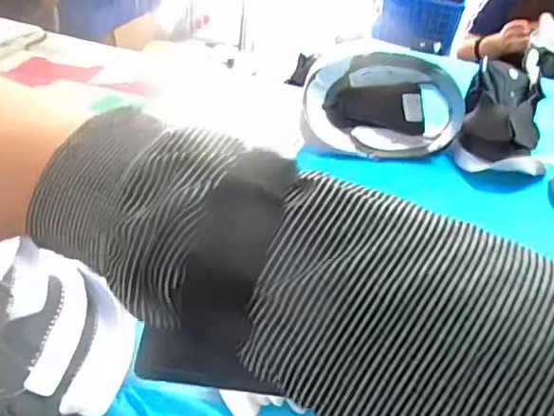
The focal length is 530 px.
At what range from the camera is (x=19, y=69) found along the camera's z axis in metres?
1.058

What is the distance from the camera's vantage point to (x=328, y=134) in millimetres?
840

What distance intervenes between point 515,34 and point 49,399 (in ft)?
4.851

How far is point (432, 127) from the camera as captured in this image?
97.3 cm

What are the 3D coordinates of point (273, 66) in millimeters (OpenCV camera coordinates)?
(-16, -762, 2881)

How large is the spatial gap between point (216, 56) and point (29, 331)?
251.0 centimetres

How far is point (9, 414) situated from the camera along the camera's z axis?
40.2 cm

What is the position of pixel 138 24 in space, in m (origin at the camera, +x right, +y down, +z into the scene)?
(-0.669, -0.894, 2.633)

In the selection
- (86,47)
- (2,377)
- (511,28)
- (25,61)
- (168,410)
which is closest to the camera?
(2,377)

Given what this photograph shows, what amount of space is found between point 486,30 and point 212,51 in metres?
1.575

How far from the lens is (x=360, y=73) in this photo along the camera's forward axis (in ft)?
2.826

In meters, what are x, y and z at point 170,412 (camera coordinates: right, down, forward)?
(-0.090, 0.174, 0.458)

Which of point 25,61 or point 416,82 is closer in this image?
point 416,82

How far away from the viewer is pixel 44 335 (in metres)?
0.446

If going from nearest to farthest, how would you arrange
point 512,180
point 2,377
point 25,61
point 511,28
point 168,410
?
point 2,377 < point 168,410 < point 512,180 < point 25,61 < point 511,28

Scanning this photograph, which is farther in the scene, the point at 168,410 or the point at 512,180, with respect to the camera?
the point at 512,180

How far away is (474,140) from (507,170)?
0.289 ft

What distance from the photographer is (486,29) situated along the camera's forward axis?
5.311 feet

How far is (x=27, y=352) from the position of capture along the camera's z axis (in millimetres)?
427

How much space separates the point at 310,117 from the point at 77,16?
1680mm

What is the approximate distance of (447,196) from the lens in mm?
830

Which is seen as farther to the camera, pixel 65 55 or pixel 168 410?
pixel 65 55

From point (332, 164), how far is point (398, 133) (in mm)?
154
